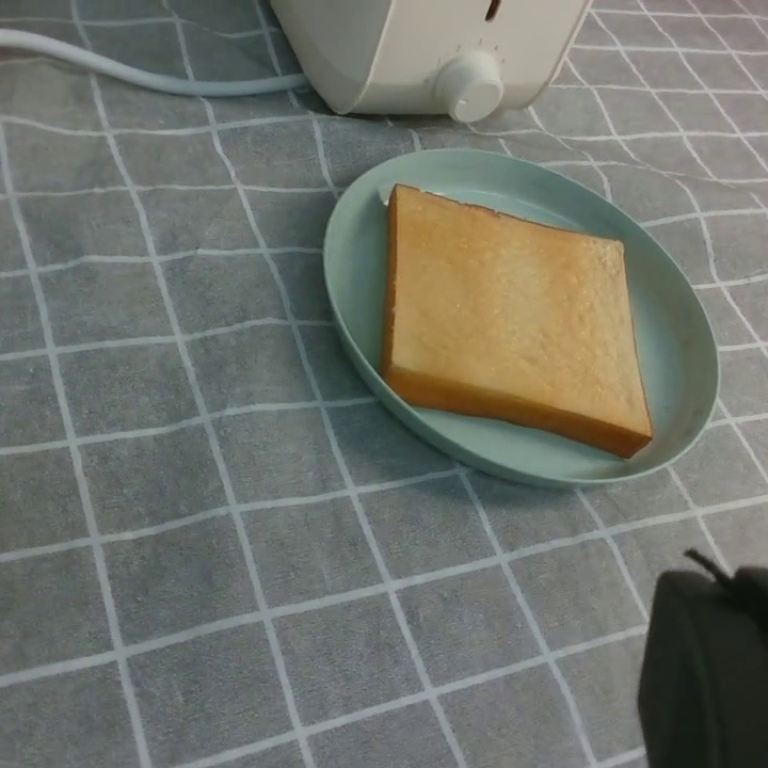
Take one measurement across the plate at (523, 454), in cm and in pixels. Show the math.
Physical span ≈ 18.0 cm
Opposite edges: (333, 211), (701, 432)
Apparent span = sqrt((701 - 333)^2 + (432 - 211)^2) = 429 px
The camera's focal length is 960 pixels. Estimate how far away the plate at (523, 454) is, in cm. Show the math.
Depth = focal length * physical span / apparent span = 960 * 18.0 / 429 = 40.3 cm
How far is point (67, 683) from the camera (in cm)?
28.1
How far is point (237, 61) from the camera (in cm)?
47.2
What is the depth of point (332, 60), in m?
0.451
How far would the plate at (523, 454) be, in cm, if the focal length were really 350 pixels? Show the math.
Depth = focal length * physical span / apparent span = 350 * 18.0 / 429 = 14.7 cm
